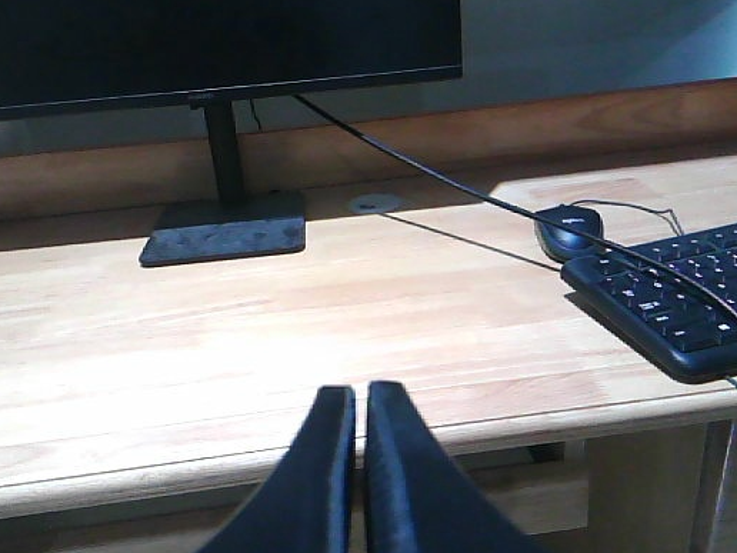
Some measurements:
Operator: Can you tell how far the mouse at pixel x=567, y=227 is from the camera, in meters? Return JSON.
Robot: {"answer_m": 0.643}
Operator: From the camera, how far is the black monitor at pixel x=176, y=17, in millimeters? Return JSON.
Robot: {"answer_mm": 680}
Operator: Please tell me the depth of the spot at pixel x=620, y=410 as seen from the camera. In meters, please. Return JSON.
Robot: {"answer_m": 0.478}
